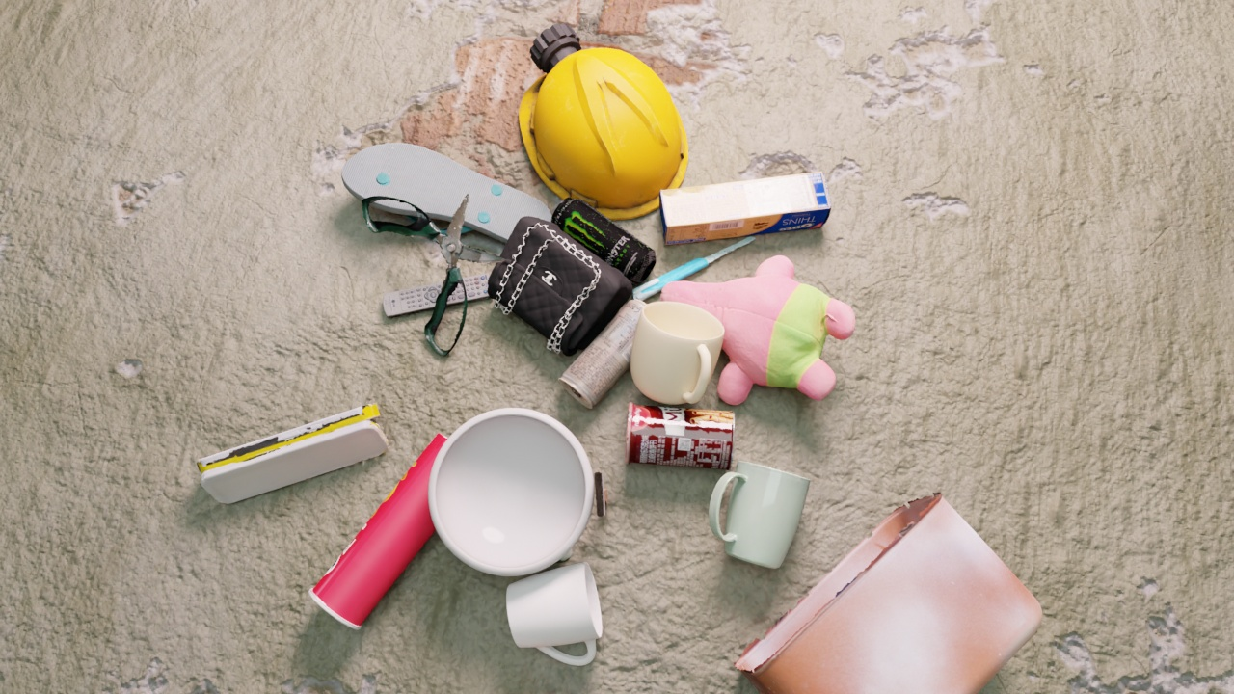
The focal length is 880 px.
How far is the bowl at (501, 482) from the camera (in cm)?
96.1
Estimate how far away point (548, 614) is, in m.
0.92
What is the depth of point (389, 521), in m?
0.96
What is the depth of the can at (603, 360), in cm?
105.5
